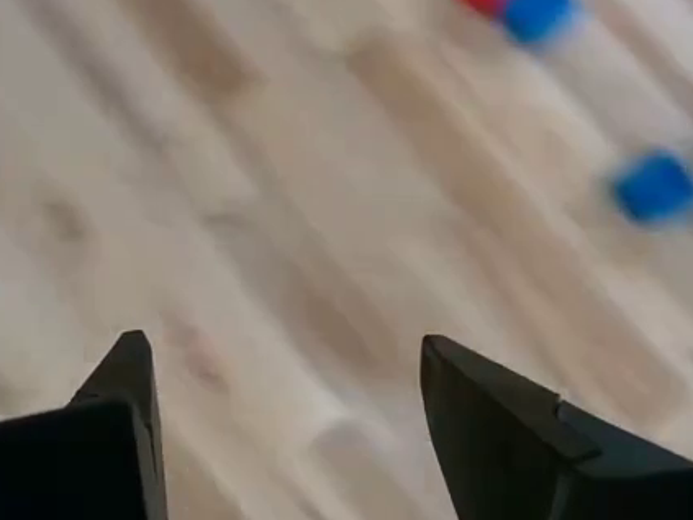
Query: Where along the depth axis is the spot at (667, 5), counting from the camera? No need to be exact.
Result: approx. 33 centimeters
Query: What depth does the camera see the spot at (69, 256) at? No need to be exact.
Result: approx. 33 centimeters
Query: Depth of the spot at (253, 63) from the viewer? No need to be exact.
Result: approx. 33 centimeters
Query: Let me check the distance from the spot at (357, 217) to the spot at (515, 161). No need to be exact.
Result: approx. 10 centimeters
